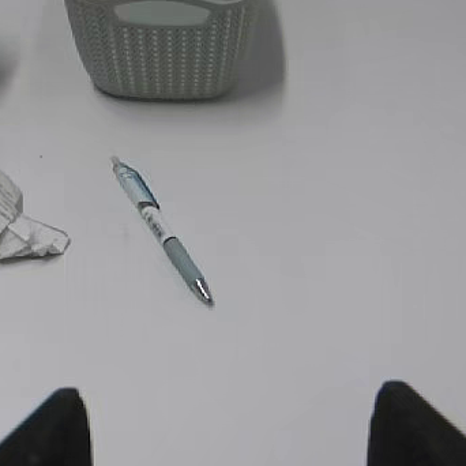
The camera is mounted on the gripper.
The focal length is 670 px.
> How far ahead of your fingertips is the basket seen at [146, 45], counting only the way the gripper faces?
0.422 m.
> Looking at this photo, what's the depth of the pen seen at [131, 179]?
0.476 m.
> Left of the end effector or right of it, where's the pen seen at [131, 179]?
Left.
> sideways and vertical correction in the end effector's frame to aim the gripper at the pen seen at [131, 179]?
Left 0.067 m / down 0.048 m.
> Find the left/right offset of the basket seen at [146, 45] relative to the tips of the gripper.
Left 0.056 m.
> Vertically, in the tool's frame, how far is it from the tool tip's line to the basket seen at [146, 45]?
Up 0.037 m.
